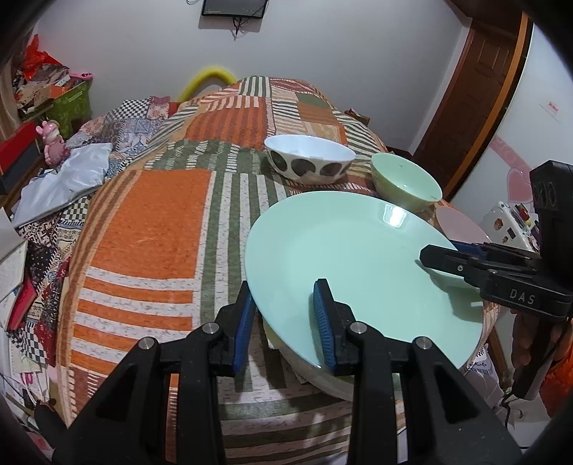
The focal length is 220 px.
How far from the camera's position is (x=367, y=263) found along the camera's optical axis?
161 millimetres

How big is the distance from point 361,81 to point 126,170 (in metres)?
1.853

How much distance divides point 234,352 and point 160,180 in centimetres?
27.9

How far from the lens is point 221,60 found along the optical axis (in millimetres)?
1112

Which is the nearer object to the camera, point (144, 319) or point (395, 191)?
point (144, 319)

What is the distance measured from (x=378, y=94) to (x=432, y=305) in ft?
6.677

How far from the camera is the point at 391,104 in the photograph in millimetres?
1657

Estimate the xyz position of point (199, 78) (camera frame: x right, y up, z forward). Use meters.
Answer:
(-0.596, 1.047, 1.148)

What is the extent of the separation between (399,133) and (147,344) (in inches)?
99.05

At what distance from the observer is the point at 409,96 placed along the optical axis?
159.1 centimetres

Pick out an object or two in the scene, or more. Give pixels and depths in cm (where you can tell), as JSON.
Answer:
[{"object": "wooden door", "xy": [476, 93]}, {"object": "green bowl", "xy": [404, 180], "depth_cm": 38.6}, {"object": "mint-green plate", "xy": [362, 264], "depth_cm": 15.8}]

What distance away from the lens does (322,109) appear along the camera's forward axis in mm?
608

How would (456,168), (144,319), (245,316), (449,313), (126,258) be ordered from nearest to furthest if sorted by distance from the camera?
(245,316), (449,313), (144,319), (126,258), (456,168)

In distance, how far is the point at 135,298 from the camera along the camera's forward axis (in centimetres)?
15.3

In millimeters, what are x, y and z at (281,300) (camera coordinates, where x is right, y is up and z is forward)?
(-3, -36, 112)

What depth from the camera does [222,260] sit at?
20.3 centimetres

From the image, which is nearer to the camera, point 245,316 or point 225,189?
point 245,316

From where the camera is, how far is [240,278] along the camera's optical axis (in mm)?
193
